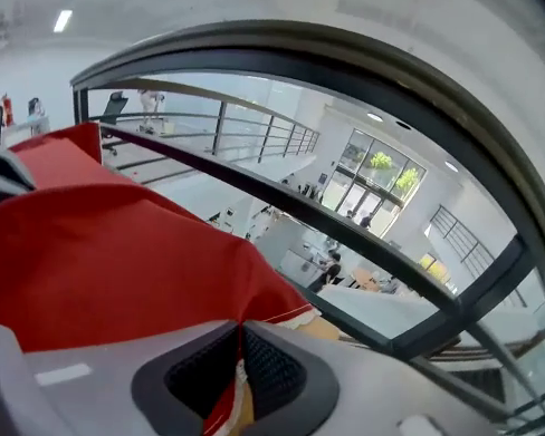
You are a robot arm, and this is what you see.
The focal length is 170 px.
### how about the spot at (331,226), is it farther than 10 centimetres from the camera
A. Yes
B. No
A

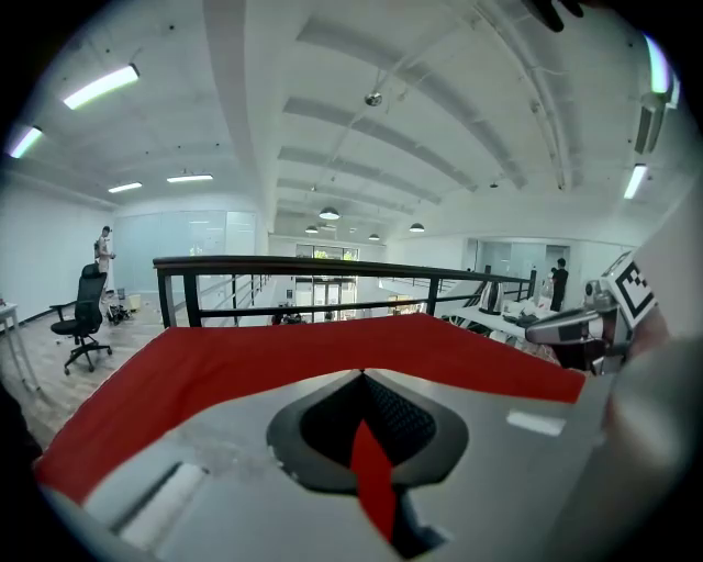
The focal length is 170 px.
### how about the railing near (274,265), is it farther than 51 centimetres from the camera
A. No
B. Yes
B

